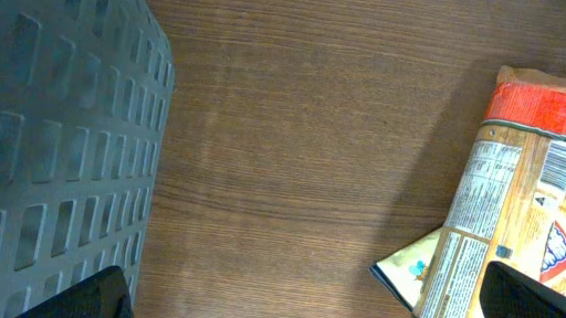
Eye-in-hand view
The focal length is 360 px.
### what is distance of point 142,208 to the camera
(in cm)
About 32 centimetres.

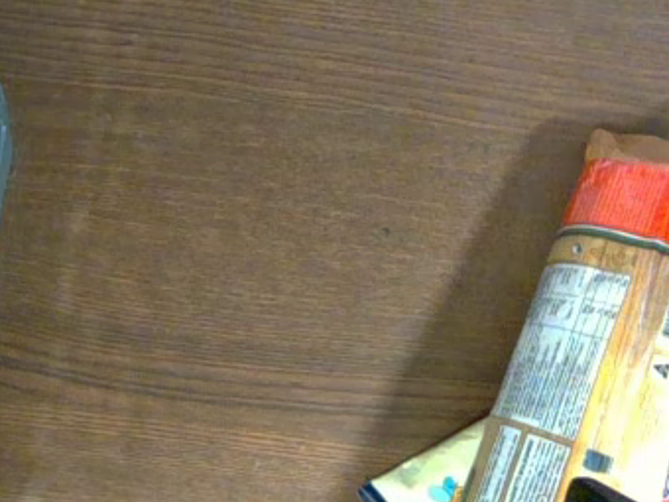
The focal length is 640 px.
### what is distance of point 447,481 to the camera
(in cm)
About 33 centimetres.

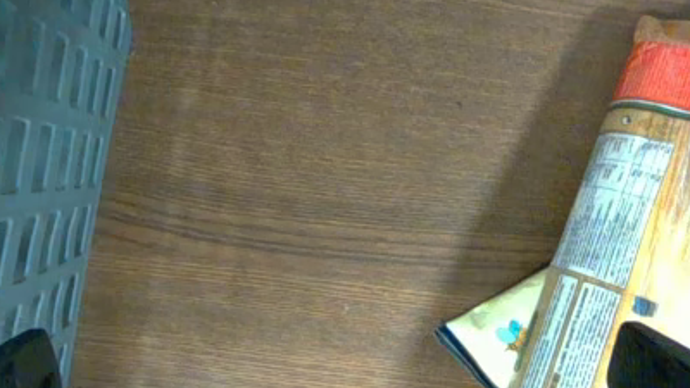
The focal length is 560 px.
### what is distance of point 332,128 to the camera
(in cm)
About 34 centimetres.

